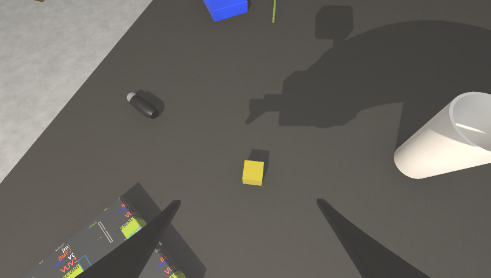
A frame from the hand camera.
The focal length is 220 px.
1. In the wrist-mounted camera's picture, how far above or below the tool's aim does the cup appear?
up 3.1 cm
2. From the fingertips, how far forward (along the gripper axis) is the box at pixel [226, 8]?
~29.6 cm
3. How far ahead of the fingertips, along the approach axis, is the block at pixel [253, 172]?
~11.1 cm
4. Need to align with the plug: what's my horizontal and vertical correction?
left 15.0 cm / up 6.1 cm
